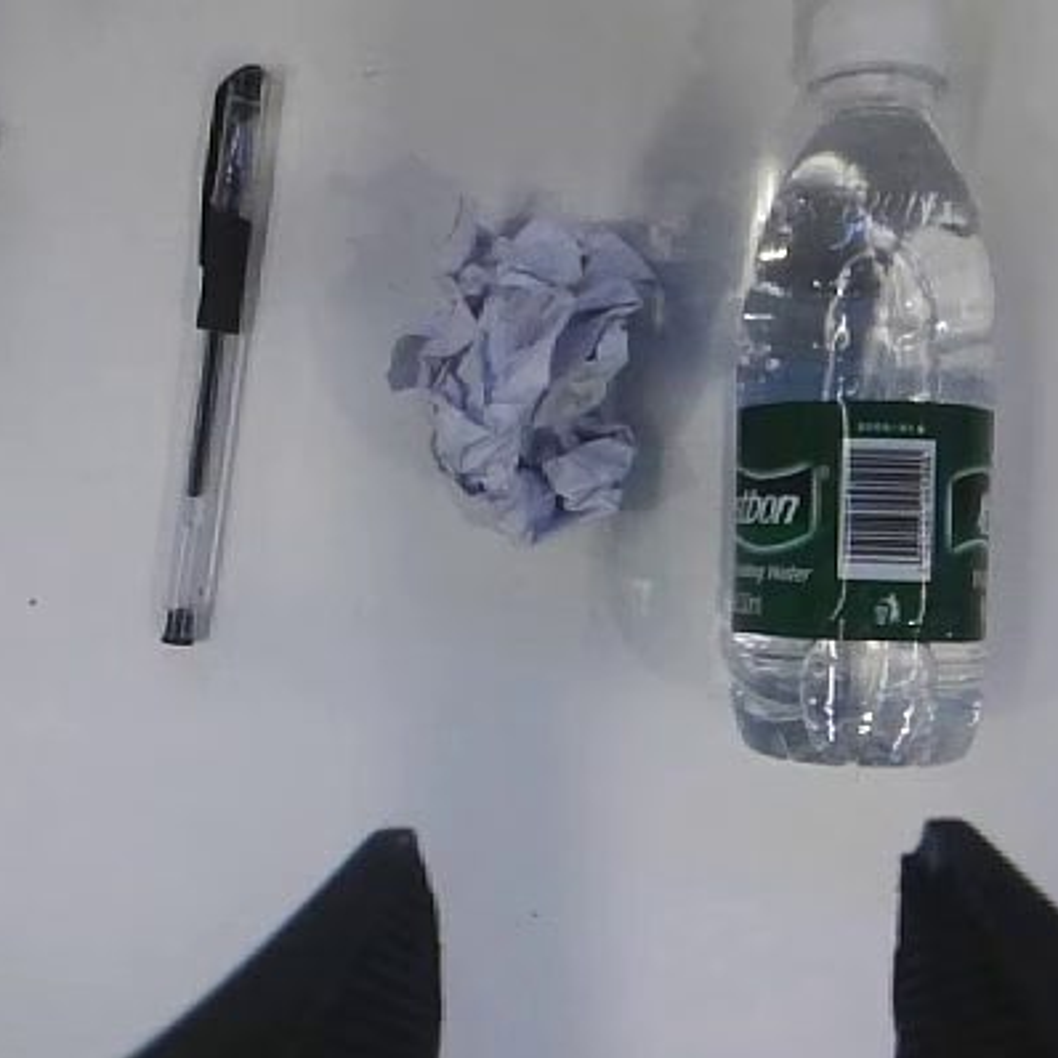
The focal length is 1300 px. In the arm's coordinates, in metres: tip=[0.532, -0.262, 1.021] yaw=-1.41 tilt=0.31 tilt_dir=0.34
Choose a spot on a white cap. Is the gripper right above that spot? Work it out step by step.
White cap: pixel (862, 46)
Spot straight below the gripper: (689, 576)
Gap right in the picture ≈ 0.041 m
Gap up in the picture ≈ 0.125 m
Picture right, in the arm's axes = (cos(yaw), sin(yaw)) = (cos(-1.41), sin(-1.41)) = (0.160, -0.987)
Picture up, in the arm's axes = (-sin(yaw), cos(yaw)) = (0.987, 0.160)
Move = gap right × picture right + gap up × picture up = 0.041 × (0.160, -0.987) + 0.125 × (0.987, 0.160) = (0.130, -0.020) m
New position = tip + move = (0.532, -0.262) + (0.130, -0.020) = (0.662, -0.282) m
Distance to move = √(0.130² + (-0.020)²) = 0.132 m
Lined up (within 0.02 m)? 0.132 ≥ 0.02, so no
